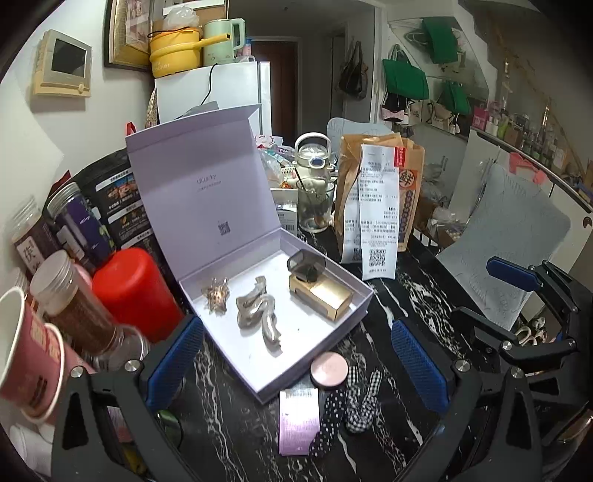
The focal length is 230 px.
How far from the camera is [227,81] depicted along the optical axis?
0.73m

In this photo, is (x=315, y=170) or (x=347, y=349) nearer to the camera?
(x=347, y=349)

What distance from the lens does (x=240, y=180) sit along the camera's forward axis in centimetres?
37.4

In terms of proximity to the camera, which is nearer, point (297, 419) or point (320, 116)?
point (297, 419)

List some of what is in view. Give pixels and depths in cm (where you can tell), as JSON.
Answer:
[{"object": "silver wavy hair clip", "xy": [259, 315]}, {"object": "brown paper bag", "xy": [408, 193], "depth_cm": 37.9}, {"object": "gold perfume bottle", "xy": [319, 289], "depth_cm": 34.8}, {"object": "round pink compact", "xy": [329, 370], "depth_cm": 26.7}, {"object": "pale purple card", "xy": [298, 421], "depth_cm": 21.8}, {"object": "glass cup", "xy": [315, 208]}]

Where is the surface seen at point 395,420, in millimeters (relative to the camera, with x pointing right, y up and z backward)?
(134, -226, -219)

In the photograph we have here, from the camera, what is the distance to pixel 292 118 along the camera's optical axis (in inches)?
135.33

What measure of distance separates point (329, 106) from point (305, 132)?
78.1cm

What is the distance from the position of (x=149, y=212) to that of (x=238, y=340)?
236mm

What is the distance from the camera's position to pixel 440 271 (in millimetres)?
432

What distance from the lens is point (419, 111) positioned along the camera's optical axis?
1.66 meters

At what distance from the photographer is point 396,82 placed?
1.29 m

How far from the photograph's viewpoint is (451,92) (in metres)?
1.41

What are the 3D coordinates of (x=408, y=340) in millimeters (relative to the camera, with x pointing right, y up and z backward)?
(51, -40, -87)

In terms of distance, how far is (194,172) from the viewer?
12.68 inches

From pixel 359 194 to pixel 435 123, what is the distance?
228.5 centimetres

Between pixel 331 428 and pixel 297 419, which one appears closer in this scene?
pixel 331 428

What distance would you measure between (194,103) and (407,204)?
2.920ft
